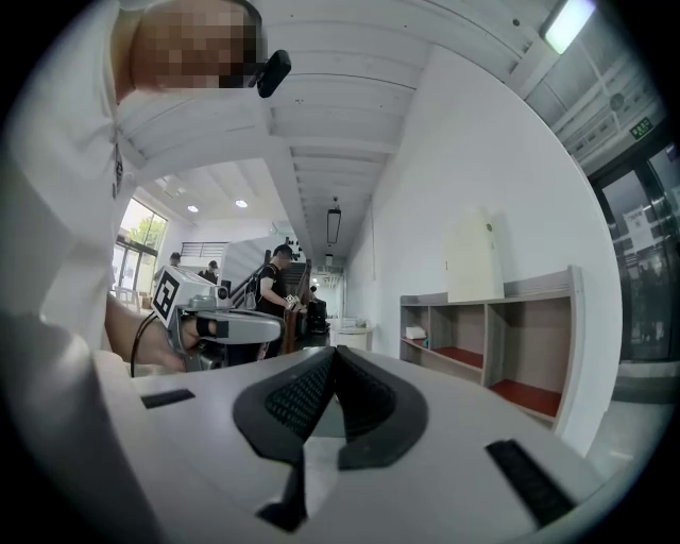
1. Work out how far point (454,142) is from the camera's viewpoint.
Point (454,142) sits about 0.610 m away.
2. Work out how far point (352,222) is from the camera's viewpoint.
Point (352,222) sits about 3.214 m away.
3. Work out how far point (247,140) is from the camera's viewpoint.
Point (247,140) sits about 1.260 m away.
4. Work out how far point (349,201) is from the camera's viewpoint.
Point (349,201) sits about 2.574 m away.
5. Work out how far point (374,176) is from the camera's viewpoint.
Point (374,176) sits about 2.005 m away.
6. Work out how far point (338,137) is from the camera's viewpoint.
Point (338,137) sits about 1.275 m away.
